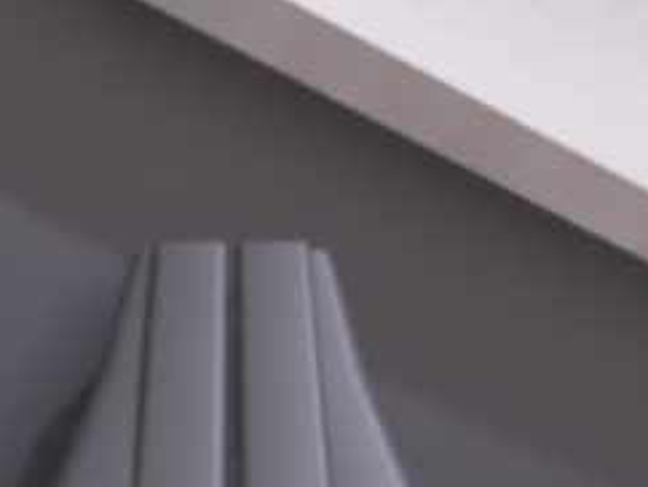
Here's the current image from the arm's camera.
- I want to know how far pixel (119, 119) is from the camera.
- around 4.7 inches
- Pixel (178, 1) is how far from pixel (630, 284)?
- around 2.9 inches
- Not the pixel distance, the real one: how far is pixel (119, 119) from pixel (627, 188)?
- around 2.6 inches
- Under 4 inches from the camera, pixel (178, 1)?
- no
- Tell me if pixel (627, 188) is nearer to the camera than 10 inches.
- yes
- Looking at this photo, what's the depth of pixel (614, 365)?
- around 5.5 inches
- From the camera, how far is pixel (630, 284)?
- around 5.7 inches
